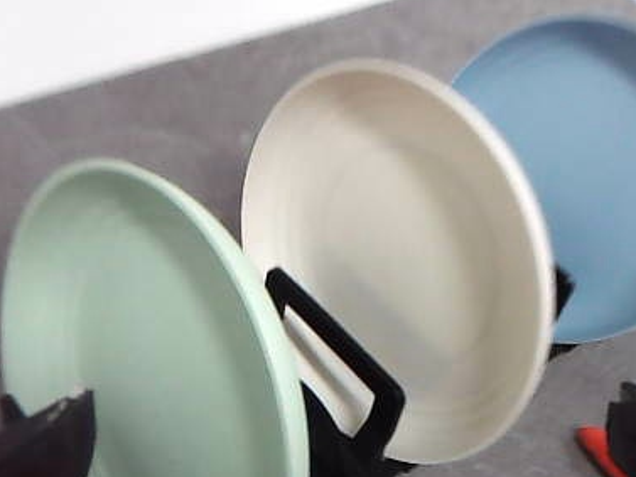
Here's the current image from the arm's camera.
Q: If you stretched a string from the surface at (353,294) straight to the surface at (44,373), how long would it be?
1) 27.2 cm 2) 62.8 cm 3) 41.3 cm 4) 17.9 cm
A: 4
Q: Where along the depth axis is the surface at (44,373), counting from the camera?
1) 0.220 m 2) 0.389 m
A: 2
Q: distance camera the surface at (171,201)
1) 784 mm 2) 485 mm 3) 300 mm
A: 3
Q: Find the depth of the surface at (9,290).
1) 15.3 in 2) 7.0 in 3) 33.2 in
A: 1
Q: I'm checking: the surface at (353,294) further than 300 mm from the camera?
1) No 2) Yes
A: 2
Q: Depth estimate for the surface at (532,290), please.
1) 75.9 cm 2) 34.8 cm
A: 2
